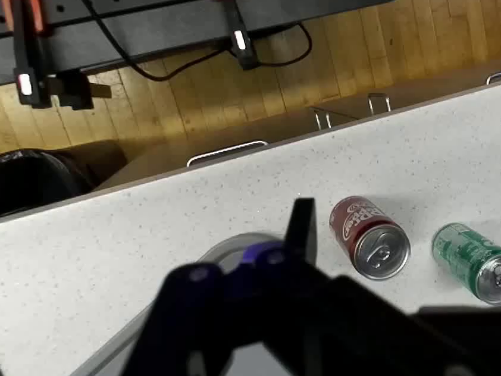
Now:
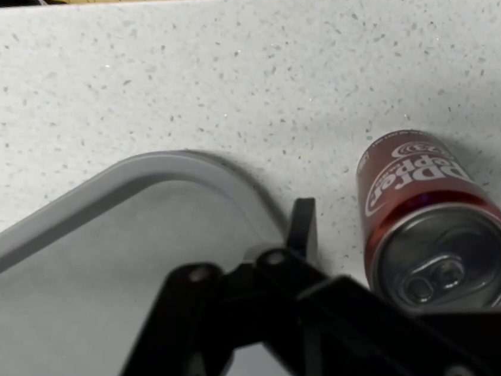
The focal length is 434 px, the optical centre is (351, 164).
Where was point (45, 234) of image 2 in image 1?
hidden
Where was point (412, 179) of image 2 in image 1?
[360, 220]
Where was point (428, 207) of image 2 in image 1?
[369, 230]
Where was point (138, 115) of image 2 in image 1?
[212, 222]
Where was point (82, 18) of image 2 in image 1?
[179, 181]
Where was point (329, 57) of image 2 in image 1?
[304, 171]
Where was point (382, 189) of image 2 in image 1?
[349, 227]
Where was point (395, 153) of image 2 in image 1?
[348, 210]
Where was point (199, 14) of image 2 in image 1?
[237, 166]
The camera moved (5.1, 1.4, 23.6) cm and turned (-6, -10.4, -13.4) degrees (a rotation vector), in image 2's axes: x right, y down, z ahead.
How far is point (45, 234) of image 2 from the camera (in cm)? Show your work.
Match in image 1: hidden, so can't triangulate
Depth ≈ 24.1 cm
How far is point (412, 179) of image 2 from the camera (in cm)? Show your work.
Match in image 1: (360, 220)
Lens distortion: small
Without the rotation = (360, 220) rotated by (6, 10.4, 13.4) degrees = (431, 185)
Parallax in x = 431 - 412 = 19 px
Pixels from centre = 431 - 351 = 80 px
Depth = (focal length × move right - pixels from centre × move ahead) / parallax = (434 × 5.1 - 80 × 23.6) / 19 = (2213.4 - 1888) / 19 = 325.4 / 19 = 17.1 cm
